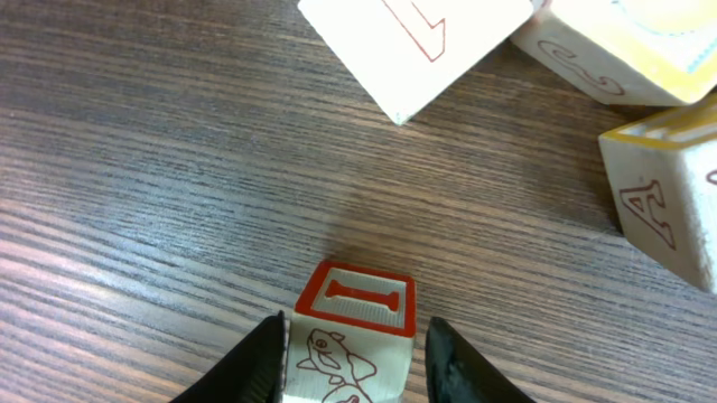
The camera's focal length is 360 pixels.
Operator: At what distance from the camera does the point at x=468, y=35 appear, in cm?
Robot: 6.2
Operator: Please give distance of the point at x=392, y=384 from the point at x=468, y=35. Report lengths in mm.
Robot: 77
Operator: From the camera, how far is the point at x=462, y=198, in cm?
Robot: 10.0
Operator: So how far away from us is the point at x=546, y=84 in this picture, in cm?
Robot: 8.9
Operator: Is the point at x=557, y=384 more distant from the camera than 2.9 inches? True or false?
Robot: True.
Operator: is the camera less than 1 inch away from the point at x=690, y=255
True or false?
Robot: False.
